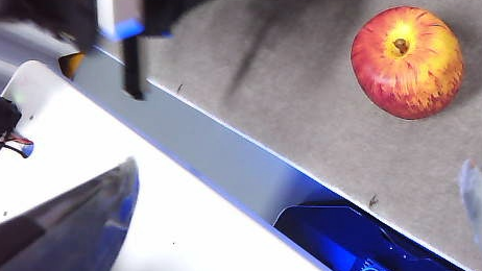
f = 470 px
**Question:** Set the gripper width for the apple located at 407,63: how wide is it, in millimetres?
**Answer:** 75 millimetres or so.

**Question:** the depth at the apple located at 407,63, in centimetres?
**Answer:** Approximately 28.9 centimetres.

